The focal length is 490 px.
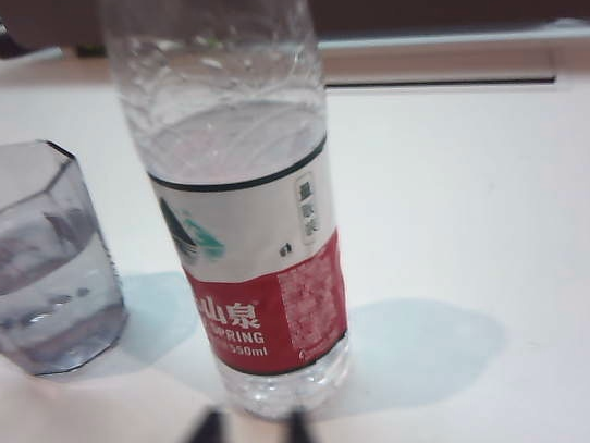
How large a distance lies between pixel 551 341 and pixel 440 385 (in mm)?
61

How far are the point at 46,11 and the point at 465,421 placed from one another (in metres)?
0.823

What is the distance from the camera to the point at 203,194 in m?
0.150

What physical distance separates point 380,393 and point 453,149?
9.49 inches

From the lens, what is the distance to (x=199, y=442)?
223 mm

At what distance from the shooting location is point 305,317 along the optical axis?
0.188 m

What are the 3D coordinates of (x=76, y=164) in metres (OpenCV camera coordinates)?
(-0.106, -0.027, 0.244)

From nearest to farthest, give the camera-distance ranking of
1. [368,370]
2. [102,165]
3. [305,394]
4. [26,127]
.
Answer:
1. [305,394]
2. [368,370]
3. [102,165]
4. [26,127]

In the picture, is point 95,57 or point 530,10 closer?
point 530,10

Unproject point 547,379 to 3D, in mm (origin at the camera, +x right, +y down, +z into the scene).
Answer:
(115, 72, 223)

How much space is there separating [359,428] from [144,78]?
168 millimetres

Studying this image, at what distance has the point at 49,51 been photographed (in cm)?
88.3

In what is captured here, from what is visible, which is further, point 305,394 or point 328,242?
point 305,394

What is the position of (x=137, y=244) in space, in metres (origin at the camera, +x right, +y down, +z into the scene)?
(-0.113, 0.017, 0.359)

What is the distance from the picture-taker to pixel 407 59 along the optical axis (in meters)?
0.593

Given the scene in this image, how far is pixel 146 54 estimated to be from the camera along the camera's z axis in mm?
135

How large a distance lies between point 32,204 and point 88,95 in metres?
0.497

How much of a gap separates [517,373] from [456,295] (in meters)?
0.056

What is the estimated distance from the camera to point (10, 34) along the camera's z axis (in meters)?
0.818

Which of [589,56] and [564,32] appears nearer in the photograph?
[589,56]

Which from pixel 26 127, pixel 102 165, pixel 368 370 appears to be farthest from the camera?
pixel 26 127

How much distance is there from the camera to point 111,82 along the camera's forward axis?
27.04 inches

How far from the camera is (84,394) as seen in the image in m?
0.256
